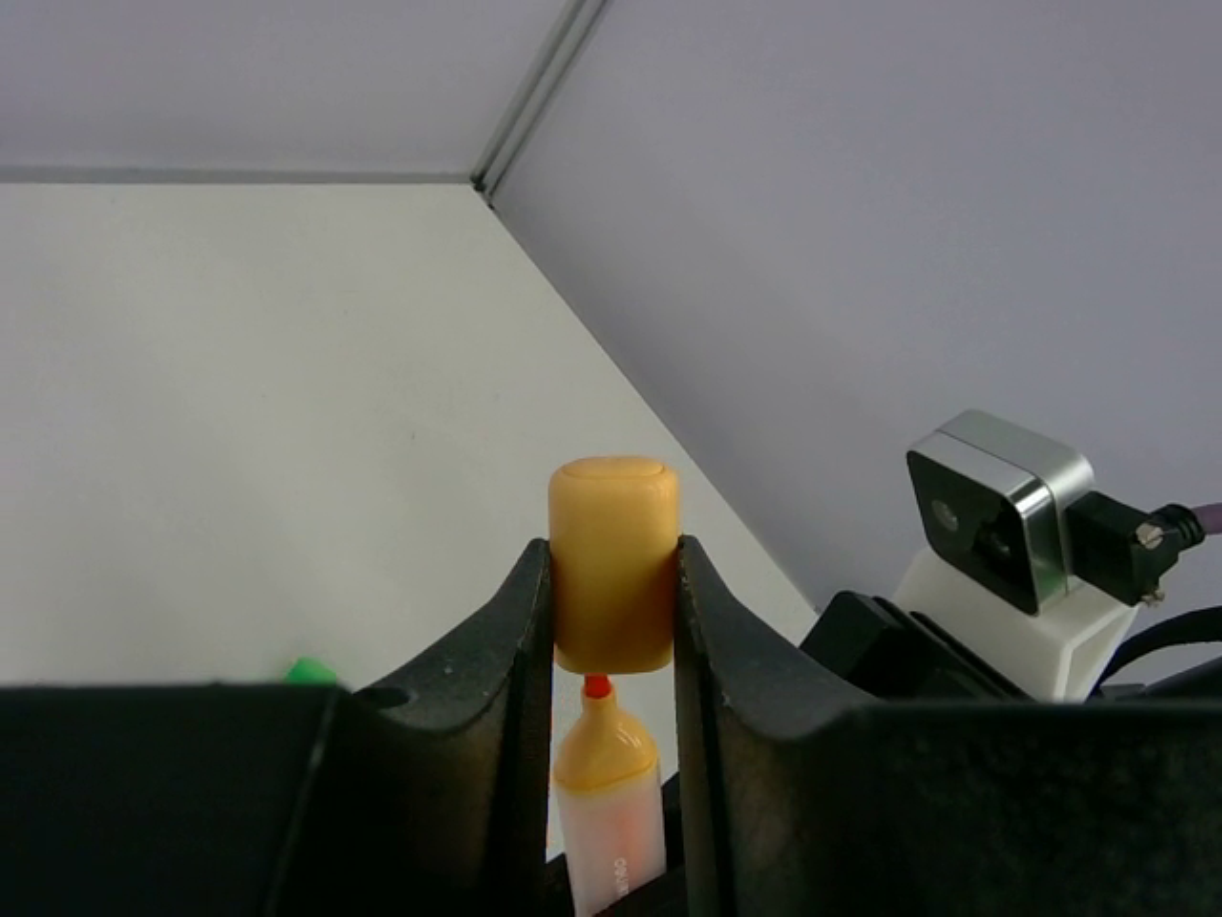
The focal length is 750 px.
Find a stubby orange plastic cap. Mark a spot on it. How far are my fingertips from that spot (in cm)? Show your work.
Where the fingertips would meet: at (613, 555), depth ~ 14.9 cm
Stubby orange plastic cap: at (613, 507), depth ~ 13.0 cm
Ahead = object depth - fingertip depth = 13.0 - 14.9 = -1.9 cm
Right of the fingertips ~ 0.0 cm
Down from the fingertips ~ -1.1 cm
Straight-line distance = sqrt(ahead**2 + right**2 + down**2) = sqrt((-1.9)**2 + 0.0**2 + (-1.1)**2) = 2.2 cm
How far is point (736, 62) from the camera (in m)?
0.720
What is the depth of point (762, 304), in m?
0.778
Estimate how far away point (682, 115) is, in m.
0.765
